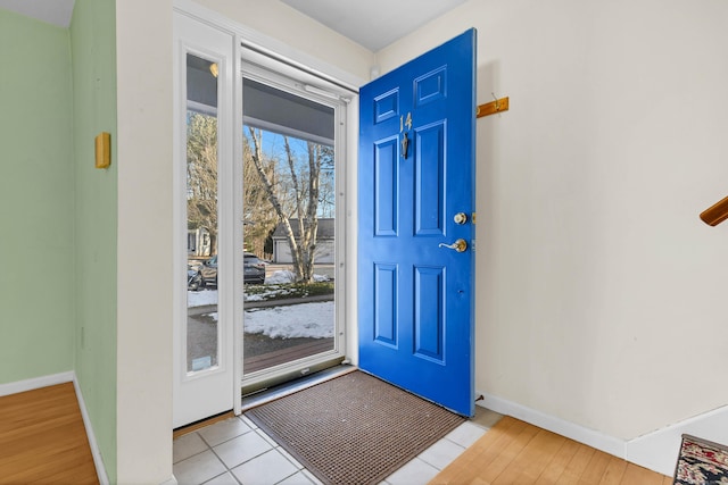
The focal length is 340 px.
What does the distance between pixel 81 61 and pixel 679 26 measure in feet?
9.38

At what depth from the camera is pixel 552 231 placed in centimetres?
174

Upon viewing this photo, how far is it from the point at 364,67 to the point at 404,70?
531mm

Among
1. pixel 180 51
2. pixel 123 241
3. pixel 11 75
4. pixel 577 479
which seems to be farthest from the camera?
pixel 11 75

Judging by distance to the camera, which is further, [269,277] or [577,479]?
[269,277]

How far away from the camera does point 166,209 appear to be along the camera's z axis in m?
1.24

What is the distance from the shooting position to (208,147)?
6.13 feet

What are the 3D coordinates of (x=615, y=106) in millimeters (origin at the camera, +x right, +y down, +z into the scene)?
(1145, -620, 1530)

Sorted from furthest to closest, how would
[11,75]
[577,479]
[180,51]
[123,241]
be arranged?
1. [11,75]
2. [180,51]
3. [577,479]
4. [123,241]

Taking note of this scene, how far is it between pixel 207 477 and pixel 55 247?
185cm

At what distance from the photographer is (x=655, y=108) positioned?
1430 mm

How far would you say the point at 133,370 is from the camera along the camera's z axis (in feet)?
3.83

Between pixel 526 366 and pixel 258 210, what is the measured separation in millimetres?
2009

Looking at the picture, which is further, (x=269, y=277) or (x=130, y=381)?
(x=269, y=277)

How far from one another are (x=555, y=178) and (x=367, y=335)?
155 centimetres

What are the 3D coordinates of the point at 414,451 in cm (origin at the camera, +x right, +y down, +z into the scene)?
(24, 97, 157)

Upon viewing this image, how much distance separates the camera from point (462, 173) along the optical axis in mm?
1846

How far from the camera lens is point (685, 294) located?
1.38 m

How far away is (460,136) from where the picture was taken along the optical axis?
1.86 metres

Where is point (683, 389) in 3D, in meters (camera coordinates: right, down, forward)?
(1.31, 0.60, 1.38)

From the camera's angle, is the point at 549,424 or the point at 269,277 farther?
the point at 269,277

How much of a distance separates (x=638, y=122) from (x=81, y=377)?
3.18 m

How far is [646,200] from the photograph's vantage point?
1.46m
